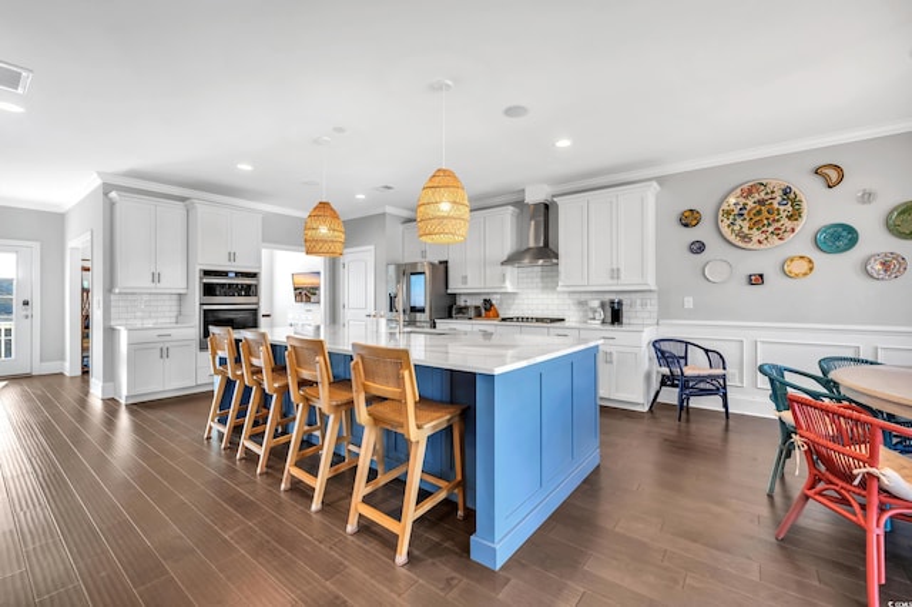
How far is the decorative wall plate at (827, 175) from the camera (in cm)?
381.1
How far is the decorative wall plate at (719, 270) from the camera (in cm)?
437.9
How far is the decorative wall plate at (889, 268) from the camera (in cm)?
360.5
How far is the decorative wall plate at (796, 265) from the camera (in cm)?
397.1
